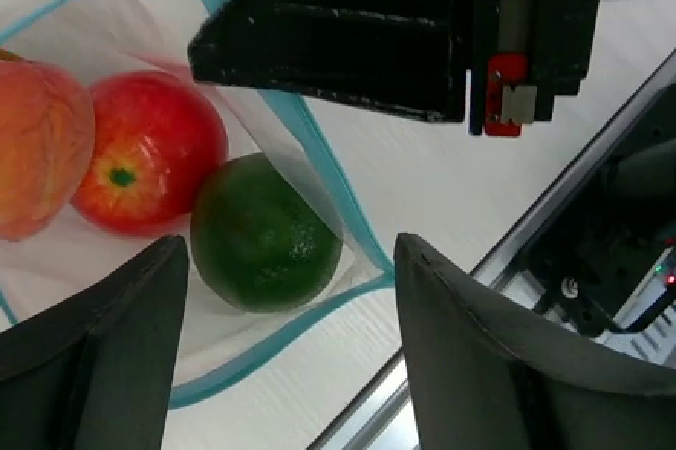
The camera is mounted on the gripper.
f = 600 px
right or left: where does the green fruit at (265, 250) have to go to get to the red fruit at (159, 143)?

left

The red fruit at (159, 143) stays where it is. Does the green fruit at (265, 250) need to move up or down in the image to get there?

up

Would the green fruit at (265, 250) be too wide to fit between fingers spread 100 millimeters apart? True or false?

False

